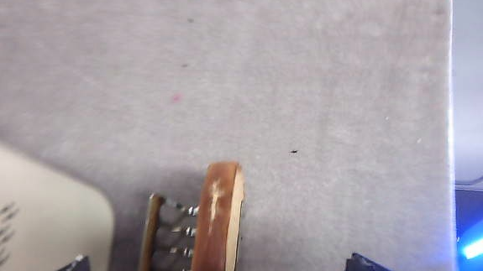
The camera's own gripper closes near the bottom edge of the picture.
Q1. Along the line the hand is pointing, how far ahead of the fingertips does the toaster at (21, 241) lie?
A1. 9.5 centimeters or so.

Q2. Is the gripper lined up with the bread at (216, 249) to within 1.5 centimeters?
A2. no

Q3. Estimate depth: the bread at (216, 249).
A3. It's about 19.8 centimeters away.

